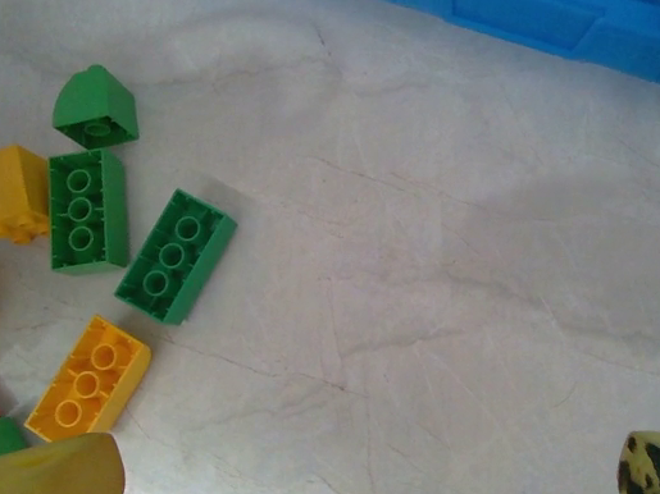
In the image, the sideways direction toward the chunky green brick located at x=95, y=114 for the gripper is left.
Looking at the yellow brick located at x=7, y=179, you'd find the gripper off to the right in this shot.
